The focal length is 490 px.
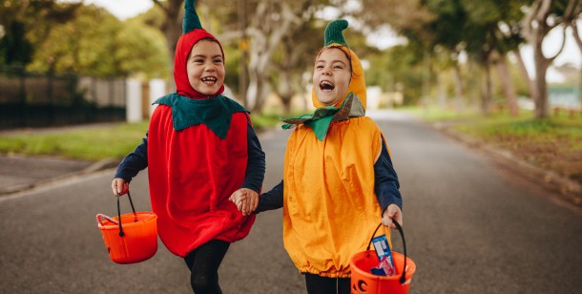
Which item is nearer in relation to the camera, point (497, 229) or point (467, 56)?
point (497, 229)

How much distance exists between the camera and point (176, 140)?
2439 millimetres

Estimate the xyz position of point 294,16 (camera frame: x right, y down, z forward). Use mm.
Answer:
(165, -6422, 24094)

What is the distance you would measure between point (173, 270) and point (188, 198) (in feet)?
6.32

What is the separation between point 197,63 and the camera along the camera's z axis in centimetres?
246

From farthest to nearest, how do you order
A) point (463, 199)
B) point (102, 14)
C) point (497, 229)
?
point (102, 14) > point (463, 199) > point (497, 229)

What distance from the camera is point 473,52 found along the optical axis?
90.4ft

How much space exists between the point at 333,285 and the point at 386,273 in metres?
0.39

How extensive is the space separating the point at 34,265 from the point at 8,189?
3.78 m

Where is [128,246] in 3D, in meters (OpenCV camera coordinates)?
(-0.79, 0.49, 2.38)

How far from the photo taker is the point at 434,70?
63.0 m

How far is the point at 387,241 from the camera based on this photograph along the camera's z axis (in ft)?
7.00

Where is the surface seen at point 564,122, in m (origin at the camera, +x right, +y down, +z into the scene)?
(10.50, -0.93, 18.77)

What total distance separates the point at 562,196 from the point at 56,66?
1215 inches

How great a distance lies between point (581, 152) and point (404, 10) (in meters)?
13.0

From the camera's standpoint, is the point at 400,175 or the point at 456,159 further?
the point at 456,159

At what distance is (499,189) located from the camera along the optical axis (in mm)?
8258

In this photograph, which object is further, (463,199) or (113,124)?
(113,124)

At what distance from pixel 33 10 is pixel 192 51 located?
2287 centimetres

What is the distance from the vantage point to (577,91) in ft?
237

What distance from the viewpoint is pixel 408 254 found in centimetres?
467

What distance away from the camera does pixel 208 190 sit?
241 centimetres

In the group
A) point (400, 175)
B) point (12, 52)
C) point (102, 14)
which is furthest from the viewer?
point (102, 14)
